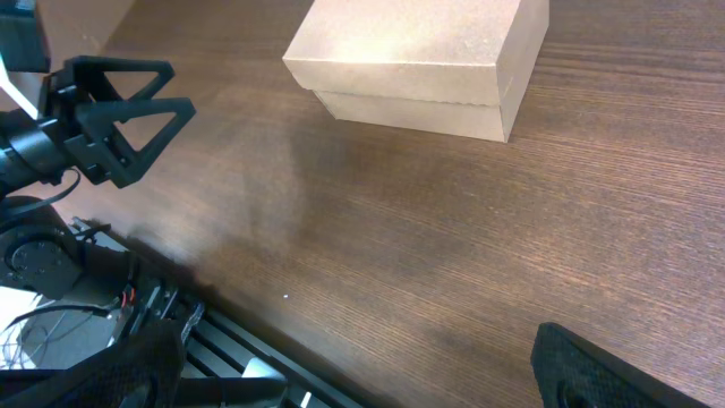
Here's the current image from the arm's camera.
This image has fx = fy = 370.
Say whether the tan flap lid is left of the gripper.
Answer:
no
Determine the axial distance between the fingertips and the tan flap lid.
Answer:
22.0 cm
